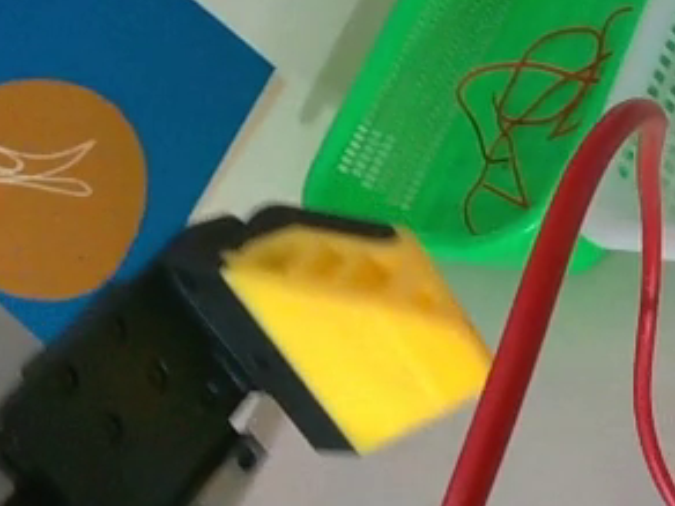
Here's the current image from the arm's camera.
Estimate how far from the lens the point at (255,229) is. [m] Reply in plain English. 0.209 meters or so.
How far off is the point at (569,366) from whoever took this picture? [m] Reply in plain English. Looks like 0.556 meters.
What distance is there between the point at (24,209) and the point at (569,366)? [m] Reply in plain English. Approximately 0.404 meters.
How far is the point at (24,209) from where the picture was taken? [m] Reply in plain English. The point at (24,209) sits about 0.678 meters away.
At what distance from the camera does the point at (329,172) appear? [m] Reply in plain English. The point at (329,172) sits about 0.703 meters away.
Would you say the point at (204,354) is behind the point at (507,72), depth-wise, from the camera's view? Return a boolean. false
